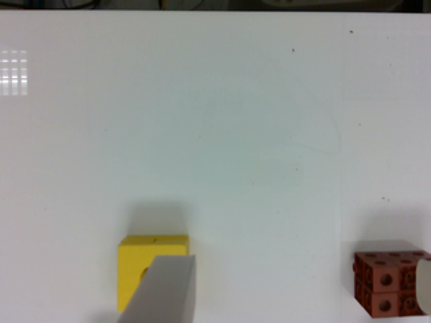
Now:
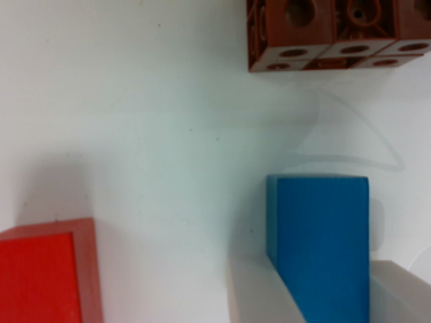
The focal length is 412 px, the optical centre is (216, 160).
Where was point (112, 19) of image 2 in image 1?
[292, 274]
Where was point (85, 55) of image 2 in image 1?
[280, 290]
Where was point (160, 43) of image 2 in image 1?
[314, 285]
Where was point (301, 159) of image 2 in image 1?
out of view
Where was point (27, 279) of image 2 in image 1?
out of view
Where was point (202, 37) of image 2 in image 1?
[333, 282]
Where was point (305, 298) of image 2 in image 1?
out of view
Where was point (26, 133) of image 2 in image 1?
out of view
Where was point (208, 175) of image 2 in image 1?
out of view
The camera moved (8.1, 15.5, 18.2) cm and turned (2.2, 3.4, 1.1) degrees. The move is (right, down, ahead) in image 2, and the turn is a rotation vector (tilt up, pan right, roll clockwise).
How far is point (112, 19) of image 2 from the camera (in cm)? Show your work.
Same point in image 1: (292, 274)
Lens distortion: small
With the camera's turn undone = (292, 274) rotated by (-2.2, -3.4, -1.1) degrees = (270, 289)
Disparity in y = 289 − 19 = 270 px
Pixels from centre = 289 − 160 = 129 px
Depth = (focal length × move down − pixels from centre × move ahead) / disparity = (412 × 15.5 − 129 × 18.2) / 270 = (6386 − 2347.8) / 270 = 4038.2 / 270 = 15.0 cm
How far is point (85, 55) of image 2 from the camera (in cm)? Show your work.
Same point in image 1: (280, 290)
Lens distortion: small
With the camera's turn undone = (280, 290) rotated by (-2.2, -3.4, -1.1) degrees = (258, 306)
Disparity in y = 306 − 55 = 251 px
Pixels from centre = 306 − 160 = 146 px
Depth = (focal length × move down − pixels from centre × move ahead) / disparity = (412 × 15.5 − 146 × 18.2) / 251 = (6386 − 2657.2) / 251 = 3728.8 / 251 = 14.9 cm
